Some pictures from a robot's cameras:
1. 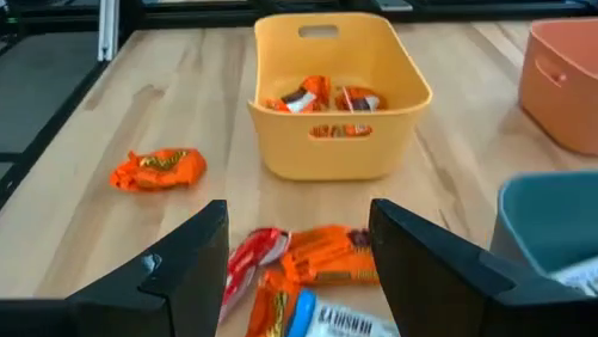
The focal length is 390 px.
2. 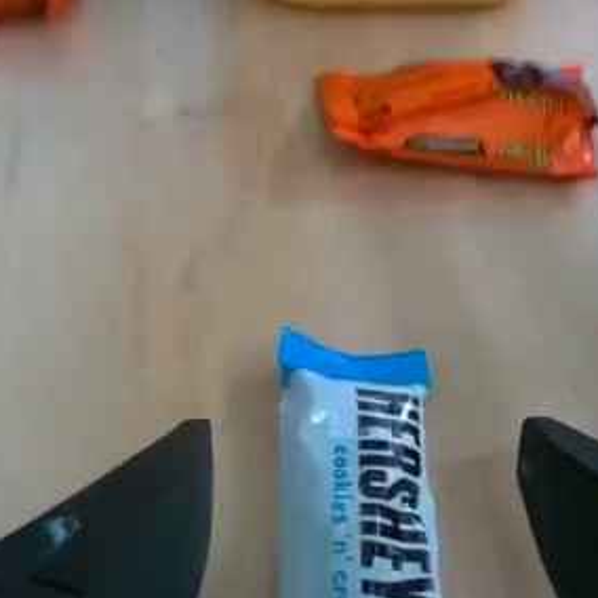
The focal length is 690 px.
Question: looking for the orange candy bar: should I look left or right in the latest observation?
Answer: right

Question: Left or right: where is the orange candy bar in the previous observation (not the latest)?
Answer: left

